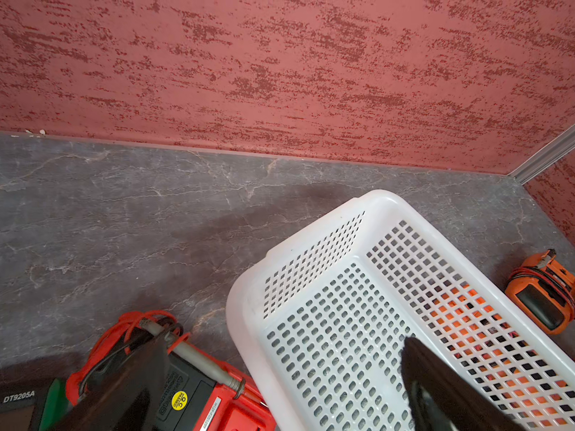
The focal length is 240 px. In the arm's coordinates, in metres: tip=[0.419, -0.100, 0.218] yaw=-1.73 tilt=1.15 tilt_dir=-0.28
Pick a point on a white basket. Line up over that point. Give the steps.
White basket: at (367, 280)
Where the gripper would land: (240, 386)
Error right in the picture ≈ 0.182 m
Error up in the picture ≈ 0.132 m
Picture right, in the arm's axes = (cos(yaw), sin(yaw)) = (cos(-1.73), sin(-1.73)) = (-0.159, -0.987)
Picture up, in the arm's axes = (-sin(yaw), cos(yaw)) = (0.987, -0.159)
Move = error right × picture right + error up × picture up = 0.182 × (-0.159, -0.987) + 0.132 × (0.987, -0.159) = (0.101, -0.201) m
Target = tip + move = (0.419, -0.100) + (0.101, -0.201) = (0.520, -0.301) m
Distance to move = √(0.101² + (-0.201)²) = 0.225 m
Lined up to begin with (within 0.02 m)? 0.225 ≥ 0.02, so no
